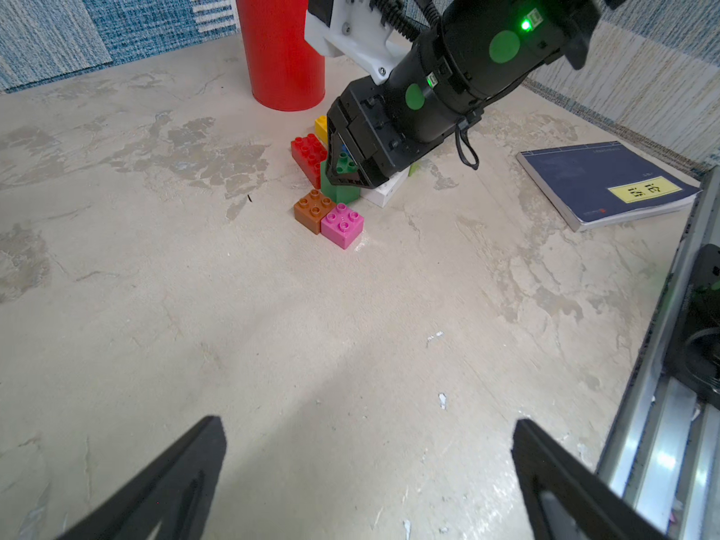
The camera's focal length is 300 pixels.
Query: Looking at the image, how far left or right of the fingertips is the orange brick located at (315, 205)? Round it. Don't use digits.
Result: left: six centimetres
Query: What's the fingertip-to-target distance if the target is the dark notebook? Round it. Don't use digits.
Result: forty-four centimetres
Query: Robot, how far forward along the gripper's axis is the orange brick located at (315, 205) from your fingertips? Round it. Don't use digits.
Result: twenty-three centimetres
